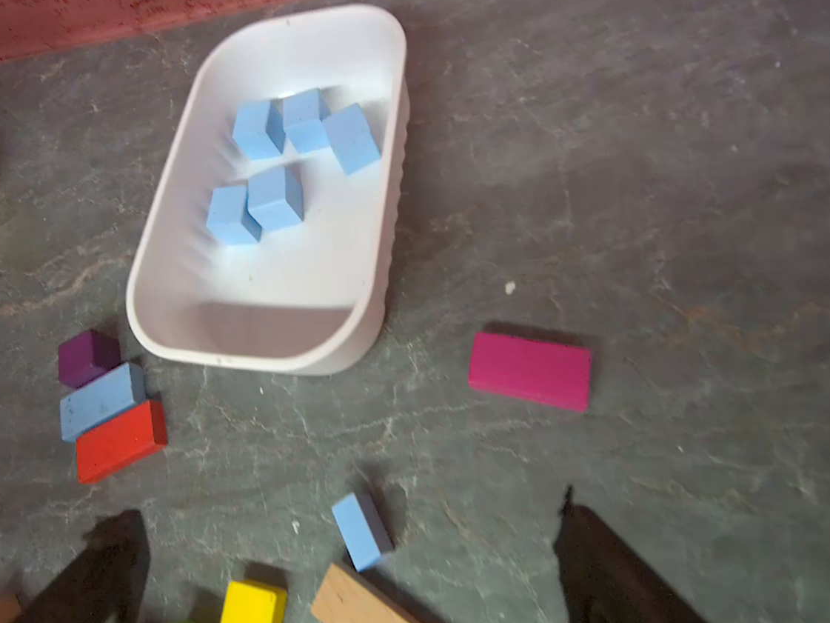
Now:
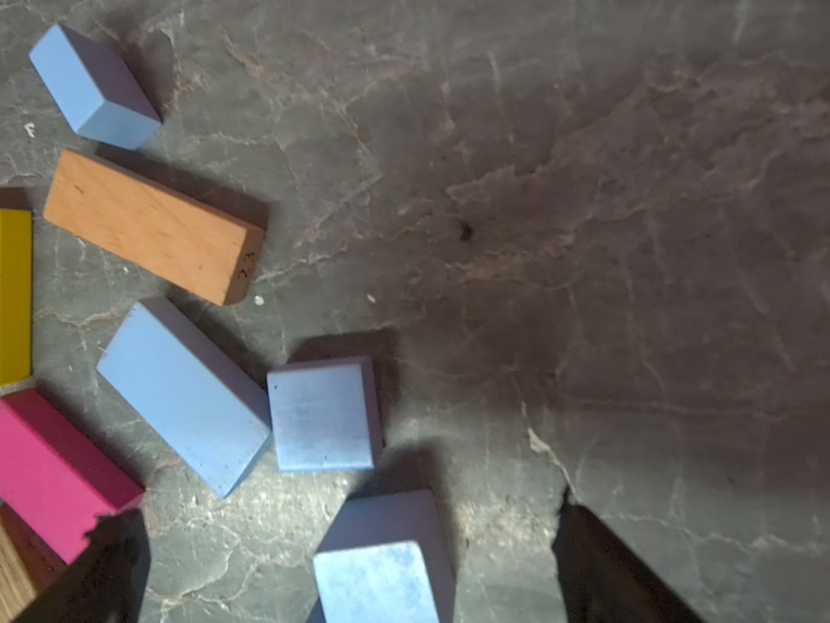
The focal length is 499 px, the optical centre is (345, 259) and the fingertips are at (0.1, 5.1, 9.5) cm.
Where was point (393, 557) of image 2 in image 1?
out of view
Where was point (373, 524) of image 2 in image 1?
out of view
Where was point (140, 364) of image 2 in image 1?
out of view
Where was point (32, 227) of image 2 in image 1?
[286, 604]
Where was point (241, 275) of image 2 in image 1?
out of view
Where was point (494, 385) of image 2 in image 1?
out of view
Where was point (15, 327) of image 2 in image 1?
out of view
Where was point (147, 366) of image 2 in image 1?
out of view
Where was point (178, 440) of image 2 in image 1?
out of view
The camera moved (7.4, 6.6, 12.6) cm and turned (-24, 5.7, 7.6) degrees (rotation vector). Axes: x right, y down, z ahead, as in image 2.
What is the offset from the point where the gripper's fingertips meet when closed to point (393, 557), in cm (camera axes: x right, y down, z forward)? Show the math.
In image 1: out of view, so can't triangulate
Depth ≈ 12.7 cm
Right of the camera ≈ 1.2 cm
Down from the camera ≈ 7.1 cm
Offset = (right, down, depth) - fingertips = (1.2, 7.1, 12.7) - (0.1, 5.1, 9.5) = (1.1, 2.0, 3.2) cm
Between the fingers? no
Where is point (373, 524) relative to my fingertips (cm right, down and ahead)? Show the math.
In image 1: out of view, so can't triangulate
Depth ≈ 13.9 cm
Right of the camera ≈ 0.8 cm
Down from the camera ≈ 6.9 cm
Offset = (right, down, depth) - fingertips = (0.8, 6.9, 13.9) - (0.1, 5.1, 9.5) = (0.7, 1.8, 4.4) cm
Between the fingers? no
